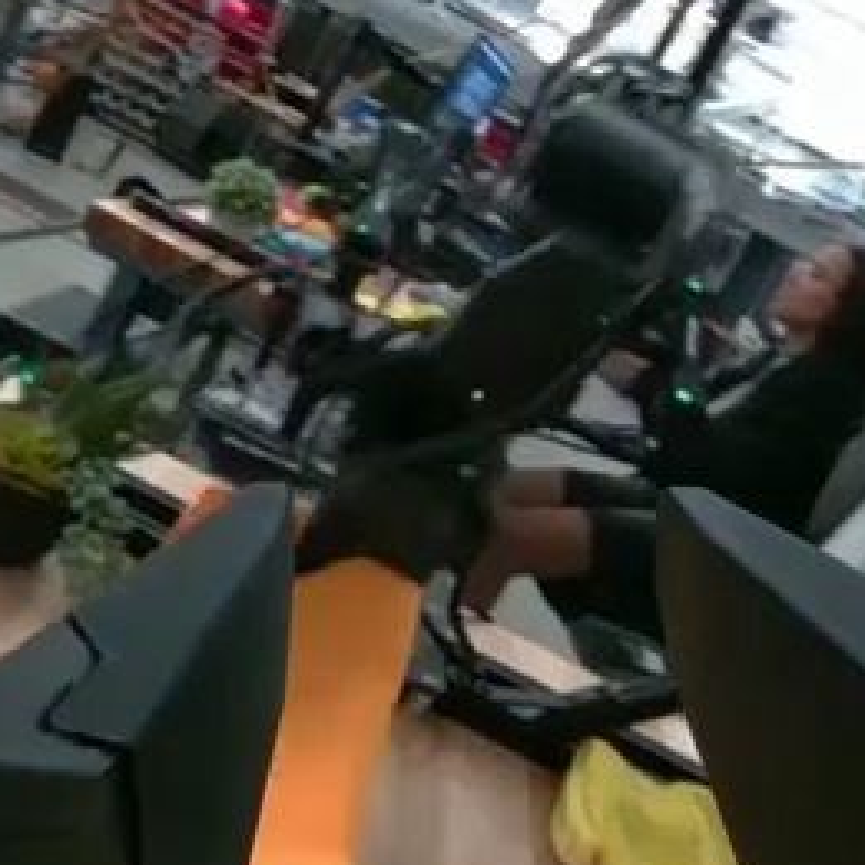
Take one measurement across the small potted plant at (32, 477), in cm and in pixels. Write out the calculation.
Actual span ≈ 12.0 cm
Endpoints: (17, 564), (52, 365)
Apparent span = sqrt((52 - 17)^2 + (564 - 365)^2) = 202 px
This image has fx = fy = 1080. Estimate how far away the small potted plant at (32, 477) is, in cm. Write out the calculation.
Depth = focal length * actual span / apparent span = 1080 * 12.0 / 202 = 64.2 cm
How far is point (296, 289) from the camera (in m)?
1.742
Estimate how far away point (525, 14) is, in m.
5.085
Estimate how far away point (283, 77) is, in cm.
501.0
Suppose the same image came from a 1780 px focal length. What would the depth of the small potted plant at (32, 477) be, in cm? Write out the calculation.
Depth = focal length * actual span / apparent span = 1780 * 12.0 / 202 = 105.7 cm
